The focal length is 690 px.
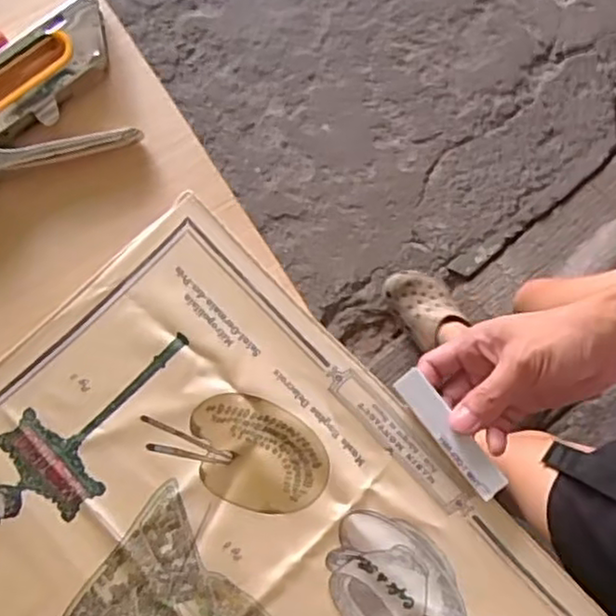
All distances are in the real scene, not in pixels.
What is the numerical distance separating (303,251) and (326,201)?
0.115 metres

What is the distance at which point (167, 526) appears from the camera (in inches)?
17.36

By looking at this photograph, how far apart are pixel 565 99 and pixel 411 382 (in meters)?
1.220

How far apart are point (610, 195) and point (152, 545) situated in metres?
1.291

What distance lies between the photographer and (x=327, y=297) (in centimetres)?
132.7

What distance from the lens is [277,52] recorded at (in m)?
1.409

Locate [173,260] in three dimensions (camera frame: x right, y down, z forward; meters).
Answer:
(-0.094, -0.033, 0.475)

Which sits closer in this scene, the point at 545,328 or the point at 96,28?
the point at 545,328

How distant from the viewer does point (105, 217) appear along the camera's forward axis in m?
0.486

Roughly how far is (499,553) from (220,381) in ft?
0.694

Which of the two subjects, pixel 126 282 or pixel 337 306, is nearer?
pixel 126 282

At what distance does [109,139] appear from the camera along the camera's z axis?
47.7 centimetres

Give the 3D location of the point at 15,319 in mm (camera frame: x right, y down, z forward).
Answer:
(-200, 8, 460)

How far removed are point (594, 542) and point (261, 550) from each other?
291mm

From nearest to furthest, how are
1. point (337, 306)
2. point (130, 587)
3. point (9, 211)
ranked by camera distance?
point (130, 587), point (9, 211), point (337, 306)

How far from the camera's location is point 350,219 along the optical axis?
1359 mm

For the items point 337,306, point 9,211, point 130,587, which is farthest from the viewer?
point 337,306

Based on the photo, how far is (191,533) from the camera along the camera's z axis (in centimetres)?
44.2

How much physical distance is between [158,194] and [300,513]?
24.4cm

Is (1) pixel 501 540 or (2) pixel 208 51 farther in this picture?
(2) pixel 208 51

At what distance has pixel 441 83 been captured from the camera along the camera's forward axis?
56.49 inches

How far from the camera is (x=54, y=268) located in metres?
0.471

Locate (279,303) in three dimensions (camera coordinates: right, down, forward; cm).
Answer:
(-2.0, -0.3, 47.9)
